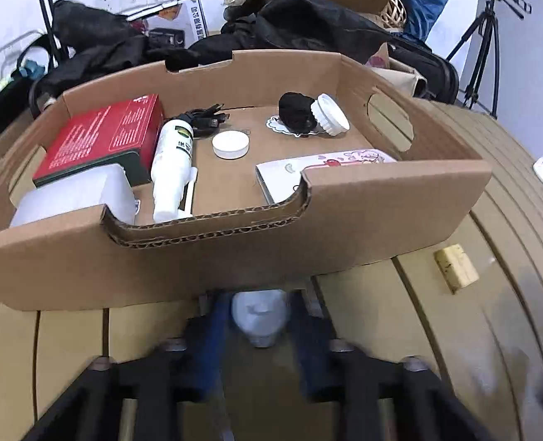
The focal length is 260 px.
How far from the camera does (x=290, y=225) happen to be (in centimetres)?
9.5

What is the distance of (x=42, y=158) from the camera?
15.0 centimetres

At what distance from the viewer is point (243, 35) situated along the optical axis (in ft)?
1.61

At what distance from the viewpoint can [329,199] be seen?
0.09 m

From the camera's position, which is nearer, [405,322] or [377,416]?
[377,416]

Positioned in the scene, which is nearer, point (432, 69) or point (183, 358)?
point (183, 358)

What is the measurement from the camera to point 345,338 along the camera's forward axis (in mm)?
117

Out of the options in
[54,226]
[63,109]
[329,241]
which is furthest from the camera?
[63,109]

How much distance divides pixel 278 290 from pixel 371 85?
8.00 inches

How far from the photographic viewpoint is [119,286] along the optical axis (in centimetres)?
9.9

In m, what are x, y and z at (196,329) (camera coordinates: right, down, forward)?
(-0.027, 0.039, 0.084)

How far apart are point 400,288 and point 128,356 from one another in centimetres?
15.7

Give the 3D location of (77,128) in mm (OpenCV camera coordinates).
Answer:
(-177, -88, 175)

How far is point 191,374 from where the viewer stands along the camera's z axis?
0.07 meters

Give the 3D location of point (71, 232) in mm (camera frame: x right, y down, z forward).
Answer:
(-68, 3, 67)

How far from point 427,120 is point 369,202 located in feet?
0.38

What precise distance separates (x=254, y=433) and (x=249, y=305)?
0.06 m

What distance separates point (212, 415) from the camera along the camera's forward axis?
8.9 cm

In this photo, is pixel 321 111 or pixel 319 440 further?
pixel 321 111

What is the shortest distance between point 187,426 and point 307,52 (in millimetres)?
318

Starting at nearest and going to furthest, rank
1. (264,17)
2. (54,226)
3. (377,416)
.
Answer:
(377,416) → (54,226) → (264,17)

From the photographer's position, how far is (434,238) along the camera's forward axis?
145 mm

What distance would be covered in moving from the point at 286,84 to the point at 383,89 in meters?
0.11
